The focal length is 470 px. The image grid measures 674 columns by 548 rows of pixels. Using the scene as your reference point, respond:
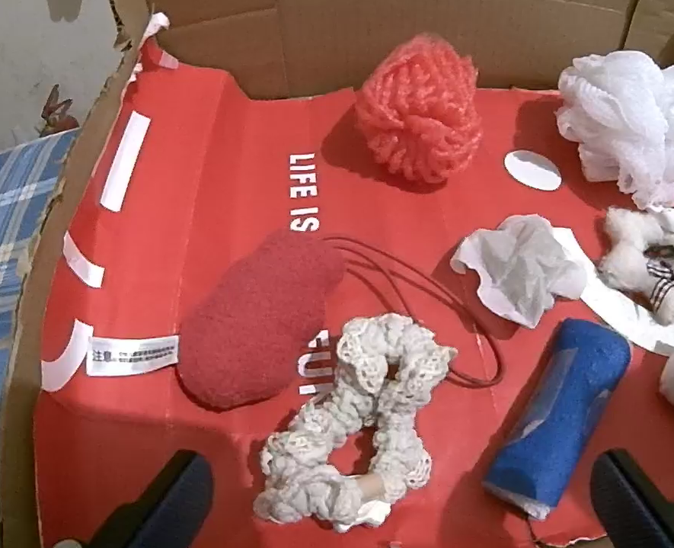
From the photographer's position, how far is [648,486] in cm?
7.2

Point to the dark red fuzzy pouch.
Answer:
[255, 318]

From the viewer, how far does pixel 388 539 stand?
0.13 metres

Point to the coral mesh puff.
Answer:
(419, 113)

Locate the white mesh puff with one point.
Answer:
(636,120)

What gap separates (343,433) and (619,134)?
0.601 ft

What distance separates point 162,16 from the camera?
193 mm

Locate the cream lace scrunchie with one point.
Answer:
(350,425)

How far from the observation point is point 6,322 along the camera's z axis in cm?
19.2

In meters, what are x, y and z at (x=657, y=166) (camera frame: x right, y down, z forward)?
(0.154, -0.057, 0.186)

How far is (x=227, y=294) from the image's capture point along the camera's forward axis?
15.6 cm

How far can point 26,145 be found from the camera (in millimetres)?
285

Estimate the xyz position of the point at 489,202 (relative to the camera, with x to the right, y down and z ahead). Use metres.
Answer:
(0.071, -0.035, 0.211)

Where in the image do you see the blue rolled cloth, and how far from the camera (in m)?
(560, 410), 0.134 m

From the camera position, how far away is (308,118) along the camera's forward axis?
0.847 ft

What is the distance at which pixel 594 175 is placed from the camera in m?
0.21

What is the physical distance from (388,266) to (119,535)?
146mm

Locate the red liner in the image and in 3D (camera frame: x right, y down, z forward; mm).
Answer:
[217, 151], at (-60, -61, 221)

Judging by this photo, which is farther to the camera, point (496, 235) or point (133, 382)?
point (496, 235)

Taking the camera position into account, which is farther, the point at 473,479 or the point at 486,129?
the point at 486,129

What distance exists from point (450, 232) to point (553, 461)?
109 millimetres

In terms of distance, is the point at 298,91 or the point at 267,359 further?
the point at 298,91

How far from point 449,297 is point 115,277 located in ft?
0.43
